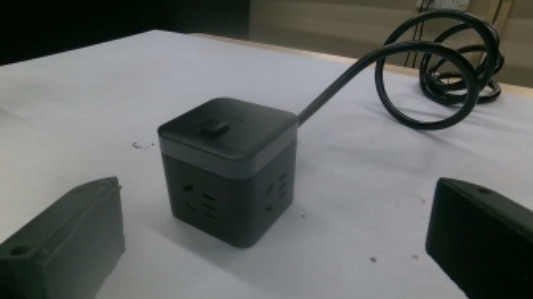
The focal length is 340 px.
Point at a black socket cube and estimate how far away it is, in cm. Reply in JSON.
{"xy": [230, 170], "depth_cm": 15.7}
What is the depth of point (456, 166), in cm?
24.3
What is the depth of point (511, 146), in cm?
26.3
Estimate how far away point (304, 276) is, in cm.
16.9
